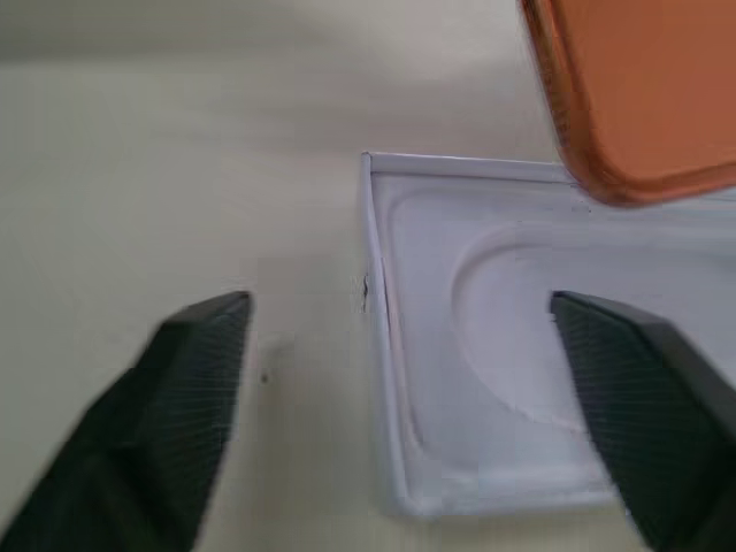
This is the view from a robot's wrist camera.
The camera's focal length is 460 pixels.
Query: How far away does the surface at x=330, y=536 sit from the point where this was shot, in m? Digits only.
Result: 0.089
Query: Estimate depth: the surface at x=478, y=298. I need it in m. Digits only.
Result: 0.124
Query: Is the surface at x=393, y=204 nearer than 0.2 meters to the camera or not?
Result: yes
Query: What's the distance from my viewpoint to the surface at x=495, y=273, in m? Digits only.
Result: 0.130
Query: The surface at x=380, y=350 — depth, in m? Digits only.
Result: 0.109
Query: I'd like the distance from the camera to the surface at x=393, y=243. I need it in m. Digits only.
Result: 0.127
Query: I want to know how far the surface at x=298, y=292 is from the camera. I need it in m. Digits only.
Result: 0.117
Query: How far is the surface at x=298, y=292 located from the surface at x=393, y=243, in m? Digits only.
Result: 0.030
